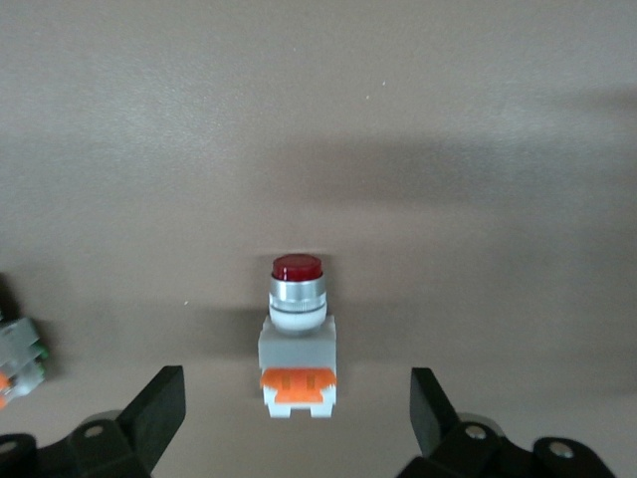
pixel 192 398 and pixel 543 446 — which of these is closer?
pixel 543 446

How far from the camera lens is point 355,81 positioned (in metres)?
0.180

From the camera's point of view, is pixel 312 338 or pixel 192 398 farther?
pixel 192 398

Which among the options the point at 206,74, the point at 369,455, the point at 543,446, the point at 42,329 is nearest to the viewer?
the point at 543,446

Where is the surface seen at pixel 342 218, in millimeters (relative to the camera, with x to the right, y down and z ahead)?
(11, -13, 196)

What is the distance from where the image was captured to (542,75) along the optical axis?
18.3 cm

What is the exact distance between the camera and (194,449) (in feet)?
0.743

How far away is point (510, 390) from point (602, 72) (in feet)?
0.577

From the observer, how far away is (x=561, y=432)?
23.4 cm

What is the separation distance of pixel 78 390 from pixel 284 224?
15.0cm

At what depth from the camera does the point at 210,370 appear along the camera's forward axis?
0.214m

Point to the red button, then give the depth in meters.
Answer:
[297,338], 0.183 meters

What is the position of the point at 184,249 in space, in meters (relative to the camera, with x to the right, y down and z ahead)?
(-0.070, 0.003, 0.197)

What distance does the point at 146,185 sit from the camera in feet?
0.617

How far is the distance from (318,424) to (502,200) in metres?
0.162

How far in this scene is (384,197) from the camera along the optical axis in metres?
0.195

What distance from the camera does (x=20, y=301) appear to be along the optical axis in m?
0.199

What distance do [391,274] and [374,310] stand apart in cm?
2.2
